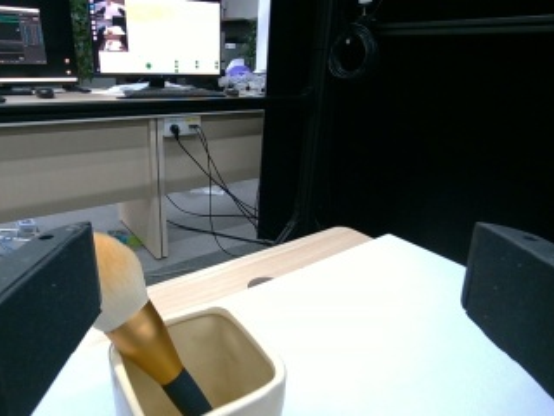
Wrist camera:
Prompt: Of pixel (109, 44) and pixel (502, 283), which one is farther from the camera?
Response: pixel (109, 44)

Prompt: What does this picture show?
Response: A gripper's two dark jaws frame a white tabletop where a makeup brush leans in a cream-coloured cup, with a desk, monitors and cables in the background.

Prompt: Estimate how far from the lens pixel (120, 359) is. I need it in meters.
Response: 0.20

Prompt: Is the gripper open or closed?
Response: The gripper is open.

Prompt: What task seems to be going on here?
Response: Probably putting a brush in a cup or taking it out

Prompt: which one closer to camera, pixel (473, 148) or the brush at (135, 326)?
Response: brush at (135, 326)

